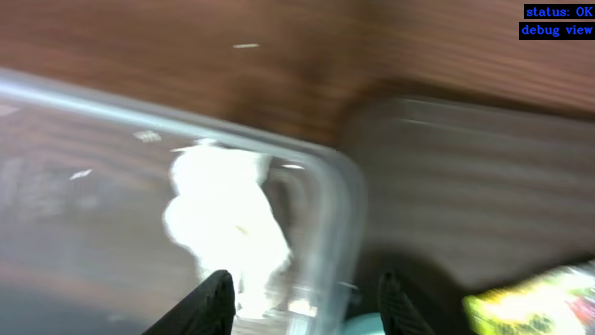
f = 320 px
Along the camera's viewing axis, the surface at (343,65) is 215 millimetres out.
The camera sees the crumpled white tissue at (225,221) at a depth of 216 millimetres.
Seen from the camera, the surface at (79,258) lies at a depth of 221 millimetres.
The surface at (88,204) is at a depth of 220 millimetres.
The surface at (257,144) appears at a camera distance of 216 millimetres.
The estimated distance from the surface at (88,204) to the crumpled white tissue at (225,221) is 94 millimetres.
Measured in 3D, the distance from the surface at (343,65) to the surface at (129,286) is 209 millimetres.
